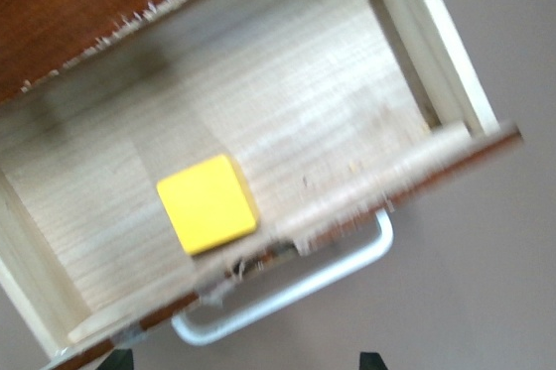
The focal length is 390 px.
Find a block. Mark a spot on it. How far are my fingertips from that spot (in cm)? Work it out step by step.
Where the fingertips would meet: pixel (250, 361), depth ~ 16.4 cm
Block: pixel (206, 202), depth ~ 23.8 cm
Forward = object depth - fingertip depth = 23.8 - 16.4 = 7.4 cm
Right of the fingertips ~ -3.2 cm
Down from the fingertips ~ -7.1 cm
Straight-line distance = sqrt(forward**2 + right**2 + down**2) = sqrt(7.4**2 + (-3.2)**2 + (-7.1)**2) = 10.7 cm
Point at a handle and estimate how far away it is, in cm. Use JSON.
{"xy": [296, 290], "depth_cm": 26.4}
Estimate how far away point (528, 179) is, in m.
0.392
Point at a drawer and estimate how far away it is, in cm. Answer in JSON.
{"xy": [303, 101], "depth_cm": 27.7}
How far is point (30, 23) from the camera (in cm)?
19.1
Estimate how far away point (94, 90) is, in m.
0.279
